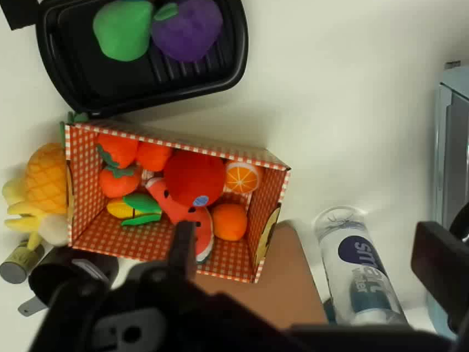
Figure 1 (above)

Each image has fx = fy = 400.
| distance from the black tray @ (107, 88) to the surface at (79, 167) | 12.0 centimeters |
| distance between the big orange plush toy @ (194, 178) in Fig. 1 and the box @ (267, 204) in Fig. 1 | 10.3 centimeters |
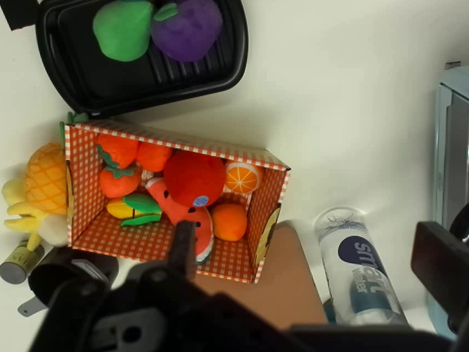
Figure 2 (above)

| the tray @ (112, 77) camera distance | 53.8 centimeters |
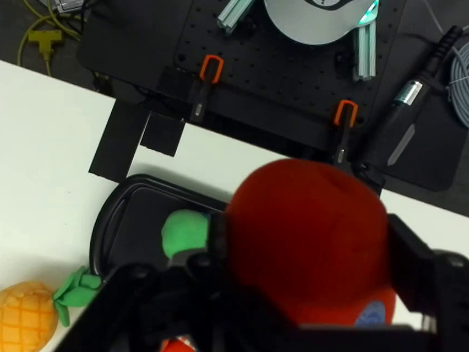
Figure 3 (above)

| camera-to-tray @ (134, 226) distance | 54.2 centimeters |
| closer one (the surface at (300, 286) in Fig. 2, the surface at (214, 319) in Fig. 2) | the surface at (214, 319) in Fig. 2 |
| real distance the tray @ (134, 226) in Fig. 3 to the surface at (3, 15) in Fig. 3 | 116.6 centimeters |
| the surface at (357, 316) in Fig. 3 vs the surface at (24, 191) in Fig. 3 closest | the surface at (357, 316) in Fig. 3 |
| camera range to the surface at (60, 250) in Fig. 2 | 58.1 centimeters |
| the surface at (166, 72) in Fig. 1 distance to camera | 52.9 centimeters |
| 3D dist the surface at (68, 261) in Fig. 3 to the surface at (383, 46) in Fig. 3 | 55.3 centimeters |
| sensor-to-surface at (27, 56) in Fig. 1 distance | 53.3 centimeters |
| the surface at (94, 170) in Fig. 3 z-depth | 54.3 centimeters |
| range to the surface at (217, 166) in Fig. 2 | 51.9 centimeters |
